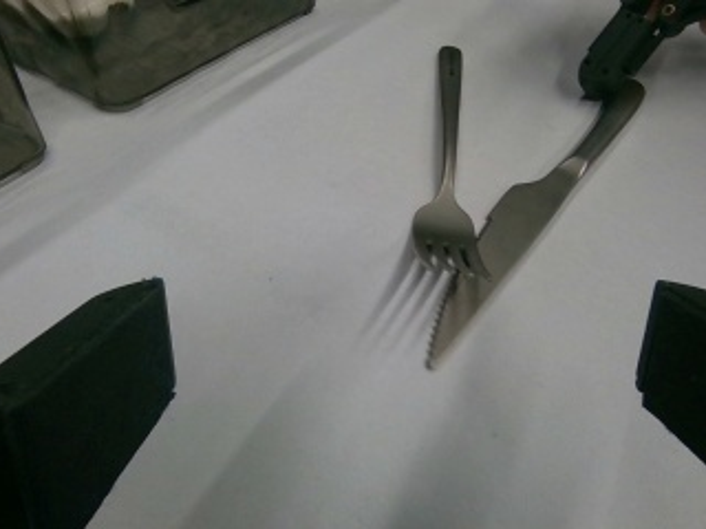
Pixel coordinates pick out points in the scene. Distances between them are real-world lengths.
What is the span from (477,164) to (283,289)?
0.108m

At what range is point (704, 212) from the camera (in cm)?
20.9

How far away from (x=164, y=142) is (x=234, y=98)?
0.138 ft

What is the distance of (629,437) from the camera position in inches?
5.36

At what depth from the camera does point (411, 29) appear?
11.16 inches

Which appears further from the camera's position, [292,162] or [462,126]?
[462,126]

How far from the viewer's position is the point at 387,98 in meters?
0.232

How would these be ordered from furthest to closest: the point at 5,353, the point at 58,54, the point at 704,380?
the point at 58,54 > the point at 5,353 > the point at 704,380

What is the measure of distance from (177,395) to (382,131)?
14.2cm

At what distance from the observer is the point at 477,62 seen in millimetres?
268

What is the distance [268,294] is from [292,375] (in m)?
0.029

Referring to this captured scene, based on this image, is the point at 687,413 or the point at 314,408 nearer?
the point at 687,413

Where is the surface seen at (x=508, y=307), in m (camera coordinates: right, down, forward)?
(0.052, 0.015, 0.161)

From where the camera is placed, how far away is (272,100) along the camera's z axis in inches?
8.59

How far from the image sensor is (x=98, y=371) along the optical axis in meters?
0.065

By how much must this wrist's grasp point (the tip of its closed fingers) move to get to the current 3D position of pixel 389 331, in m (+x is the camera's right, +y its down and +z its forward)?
(0.000, 0.013, 0.036)

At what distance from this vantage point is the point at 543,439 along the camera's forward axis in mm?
133

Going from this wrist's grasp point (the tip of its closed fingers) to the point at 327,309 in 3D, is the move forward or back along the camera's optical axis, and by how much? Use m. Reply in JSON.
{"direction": "forward", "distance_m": 0.038}

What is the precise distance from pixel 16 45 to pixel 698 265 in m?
0.291

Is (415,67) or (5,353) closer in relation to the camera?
(5,353)

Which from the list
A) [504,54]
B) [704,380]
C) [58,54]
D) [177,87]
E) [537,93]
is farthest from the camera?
[504,54]

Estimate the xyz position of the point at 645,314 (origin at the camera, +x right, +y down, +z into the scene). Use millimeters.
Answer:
(103, 18, 167)

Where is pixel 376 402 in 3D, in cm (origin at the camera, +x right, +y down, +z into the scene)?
(0.6, 3.9, 13.4)

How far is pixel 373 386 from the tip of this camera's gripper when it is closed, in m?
0.036

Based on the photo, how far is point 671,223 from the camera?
0.201 m

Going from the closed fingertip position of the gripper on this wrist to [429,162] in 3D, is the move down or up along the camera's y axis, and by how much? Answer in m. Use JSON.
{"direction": "up", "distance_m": 0.052}
